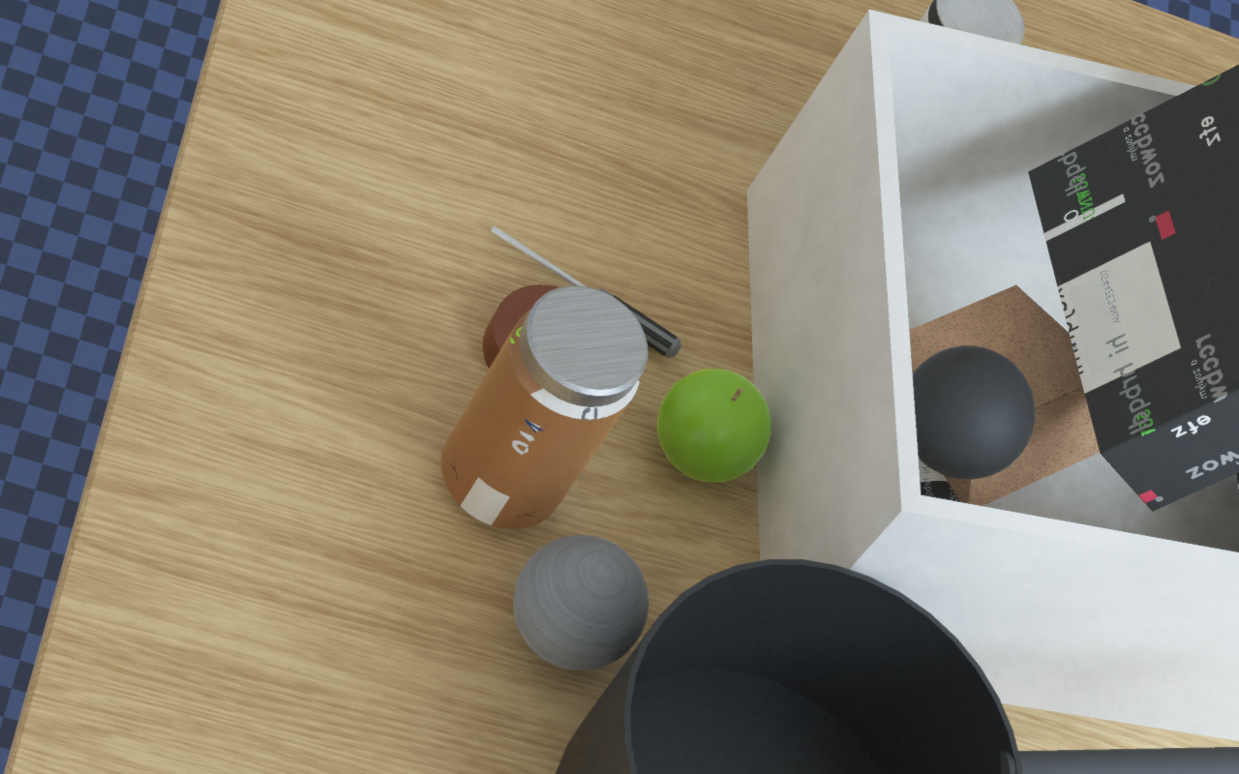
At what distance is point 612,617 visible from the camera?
54.31 inches

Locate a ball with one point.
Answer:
[971, 412]

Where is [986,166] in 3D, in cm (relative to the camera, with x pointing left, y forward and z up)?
(-20.4, 159.1, 12.2)

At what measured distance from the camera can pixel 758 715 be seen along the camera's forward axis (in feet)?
4.743

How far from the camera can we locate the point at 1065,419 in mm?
1487

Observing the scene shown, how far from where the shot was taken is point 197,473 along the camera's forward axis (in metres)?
1.410

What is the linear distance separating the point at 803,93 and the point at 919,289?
142 mm

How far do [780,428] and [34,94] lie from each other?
108.7 cm

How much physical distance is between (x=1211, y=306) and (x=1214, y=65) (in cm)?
45.4

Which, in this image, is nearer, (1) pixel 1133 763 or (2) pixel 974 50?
(1) pixel 1133 763

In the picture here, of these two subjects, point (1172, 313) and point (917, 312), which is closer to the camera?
point (1172, 313)

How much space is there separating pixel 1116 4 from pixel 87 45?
0.989 metres

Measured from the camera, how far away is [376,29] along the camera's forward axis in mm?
1593

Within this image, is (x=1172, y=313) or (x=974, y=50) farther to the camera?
(x=974, y=50)

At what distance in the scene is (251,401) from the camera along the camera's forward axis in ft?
4.730

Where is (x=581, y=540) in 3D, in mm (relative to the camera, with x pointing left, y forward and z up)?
(19, 1397, -75)

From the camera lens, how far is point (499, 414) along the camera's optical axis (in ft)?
4.536

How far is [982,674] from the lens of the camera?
1.368 meters
